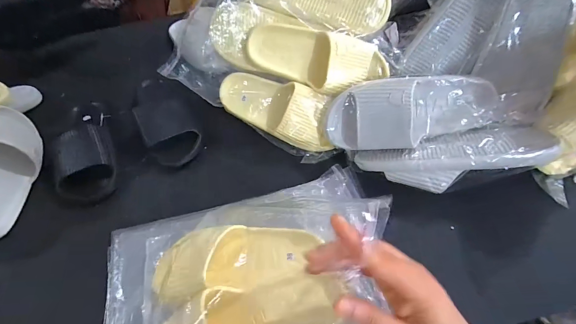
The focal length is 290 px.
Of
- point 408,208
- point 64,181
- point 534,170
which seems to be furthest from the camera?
point 408,208

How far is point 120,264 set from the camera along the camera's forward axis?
0.432 m

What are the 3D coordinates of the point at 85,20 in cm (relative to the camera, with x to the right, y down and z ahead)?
(-56.1, -39.3, 79.3)

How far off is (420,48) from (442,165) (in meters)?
0.225

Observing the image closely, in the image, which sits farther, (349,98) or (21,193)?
(21,193)

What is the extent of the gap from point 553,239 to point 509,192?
9.5 centimetres

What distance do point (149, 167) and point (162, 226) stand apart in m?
0.127

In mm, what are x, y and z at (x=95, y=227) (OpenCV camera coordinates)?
(-329, 112, 489)

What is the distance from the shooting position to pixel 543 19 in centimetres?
41.2

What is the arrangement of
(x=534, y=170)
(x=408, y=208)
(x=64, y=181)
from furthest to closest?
(x=408, y=208) → (x=64, y=181) → (x=534, y=170)

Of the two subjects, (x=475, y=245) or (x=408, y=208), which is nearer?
(x=475, y=245)

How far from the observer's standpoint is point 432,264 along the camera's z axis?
56.3cm

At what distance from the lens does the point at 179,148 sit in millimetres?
553

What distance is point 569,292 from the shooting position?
0.433 m

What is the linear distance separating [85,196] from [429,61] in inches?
25.60

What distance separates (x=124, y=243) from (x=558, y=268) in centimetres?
68.3

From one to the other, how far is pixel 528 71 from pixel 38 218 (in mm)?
827

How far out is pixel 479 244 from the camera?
50.9 centimetres

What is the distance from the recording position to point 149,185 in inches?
20.71

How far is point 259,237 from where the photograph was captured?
0.384 metres

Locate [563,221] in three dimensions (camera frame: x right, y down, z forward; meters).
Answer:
(0.431, 0.093, 0.447)

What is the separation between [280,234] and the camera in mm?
388
